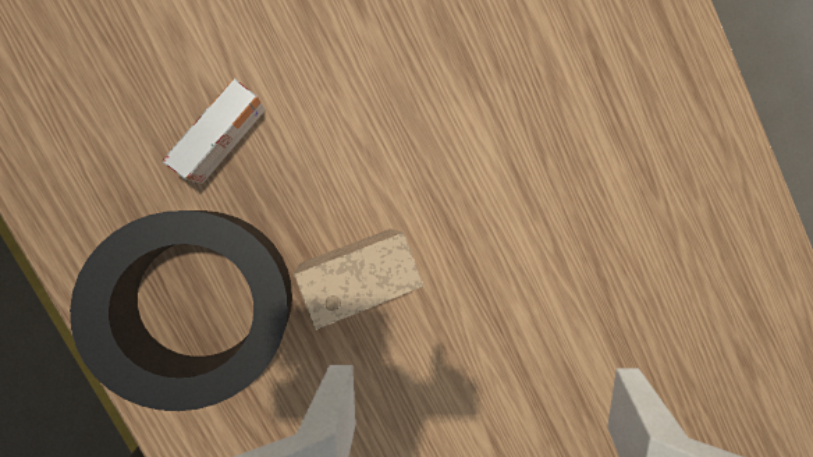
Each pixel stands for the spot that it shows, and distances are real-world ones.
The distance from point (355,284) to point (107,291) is 5.3 inches.
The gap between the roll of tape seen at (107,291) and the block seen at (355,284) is 0.3 inches.
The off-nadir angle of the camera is 8°.
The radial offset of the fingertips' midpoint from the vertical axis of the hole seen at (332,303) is 1.2 inches.
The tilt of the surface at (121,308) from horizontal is 90°.
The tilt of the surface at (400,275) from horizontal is 0°.
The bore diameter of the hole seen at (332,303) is 0.3 inches.
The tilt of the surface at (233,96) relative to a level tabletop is 0°.
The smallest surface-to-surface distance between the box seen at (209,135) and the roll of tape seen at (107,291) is 0.7 inches.
